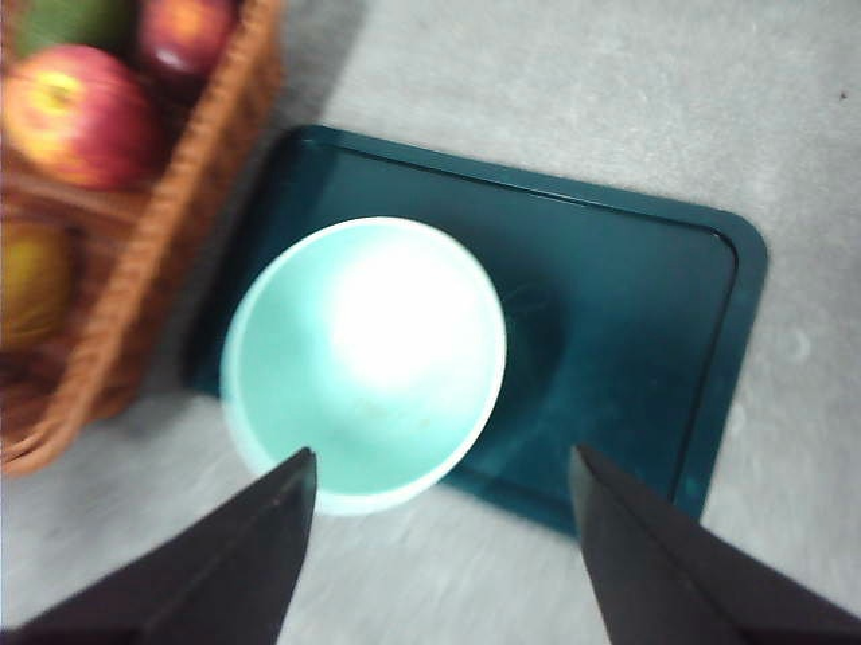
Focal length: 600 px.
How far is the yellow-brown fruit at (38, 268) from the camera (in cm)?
32.0
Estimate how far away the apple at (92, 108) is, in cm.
31.3
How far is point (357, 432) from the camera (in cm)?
28.9
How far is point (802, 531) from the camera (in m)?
0.251
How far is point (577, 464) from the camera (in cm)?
11.5
